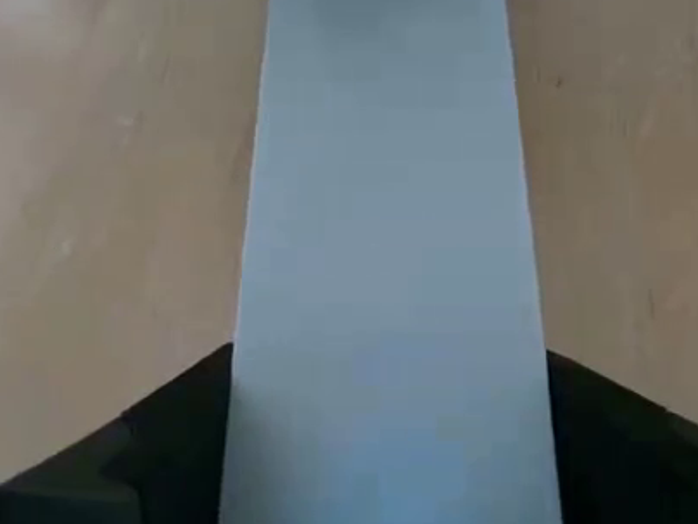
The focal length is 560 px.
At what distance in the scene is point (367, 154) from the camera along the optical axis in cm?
10.6

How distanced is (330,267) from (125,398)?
78 mm

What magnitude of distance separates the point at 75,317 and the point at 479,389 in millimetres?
114

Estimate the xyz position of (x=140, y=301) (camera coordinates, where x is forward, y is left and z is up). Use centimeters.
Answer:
(15.1, 5.7, -1.1)

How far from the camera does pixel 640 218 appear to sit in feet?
0.526

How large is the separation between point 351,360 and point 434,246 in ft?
0.081

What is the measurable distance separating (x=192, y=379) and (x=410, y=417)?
3.4 centimetres

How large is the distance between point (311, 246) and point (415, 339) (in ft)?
0.079

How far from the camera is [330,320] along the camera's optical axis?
9.2cm

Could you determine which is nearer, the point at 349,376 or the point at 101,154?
the point at 349,376

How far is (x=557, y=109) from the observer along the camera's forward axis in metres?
0.175

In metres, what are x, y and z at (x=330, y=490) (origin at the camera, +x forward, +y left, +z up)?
(0.080, 0.003, -0.033)

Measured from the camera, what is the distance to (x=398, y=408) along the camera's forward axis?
3.35 inches

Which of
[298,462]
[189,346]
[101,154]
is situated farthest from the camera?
[101,154]

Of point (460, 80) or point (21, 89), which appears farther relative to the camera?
point (21, 89)

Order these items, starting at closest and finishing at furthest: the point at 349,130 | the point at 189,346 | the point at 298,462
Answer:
the point at 298,462
the point at 349,130
the point at 189,346

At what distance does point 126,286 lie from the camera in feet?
0.501

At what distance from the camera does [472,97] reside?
4.41 inches

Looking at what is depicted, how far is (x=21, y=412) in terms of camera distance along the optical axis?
0.455 feet

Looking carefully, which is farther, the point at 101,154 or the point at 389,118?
the point at 101,154

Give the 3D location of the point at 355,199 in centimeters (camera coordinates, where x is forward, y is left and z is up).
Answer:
(10.1, -0.1, 1.1)

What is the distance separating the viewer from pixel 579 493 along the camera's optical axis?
78 mm

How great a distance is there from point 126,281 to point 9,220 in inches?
1.69
